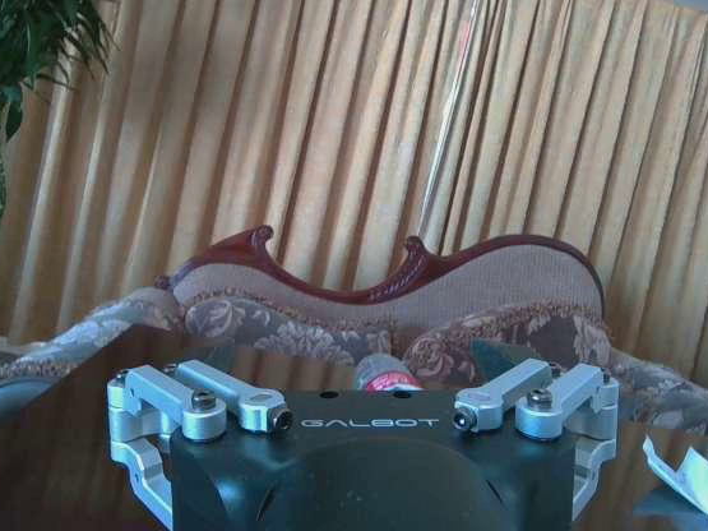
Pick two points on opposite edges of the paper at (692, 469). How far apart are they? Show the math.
Actual size ≈ 4.5 cm
Endpoints: (676, 491), (703, 457)
Size in pixels = √((703 − 676)² + (491 − 457)²) = 43 px
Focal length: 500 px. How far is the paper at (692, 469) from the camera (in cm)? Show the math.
Depth = focal length × actual size / size in pixels = 500 × 4.5 / 43 = 52.3 cm
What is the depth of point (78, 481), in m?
0.336
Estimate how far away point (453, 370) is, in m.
1.602
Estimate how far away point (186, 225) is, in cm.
237.5
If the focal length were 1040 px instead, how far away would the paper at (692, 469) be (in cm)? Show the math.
Depth = focal length × actual size / size in pixels = 1040 × 4.5 / 43 = 108.8 cm
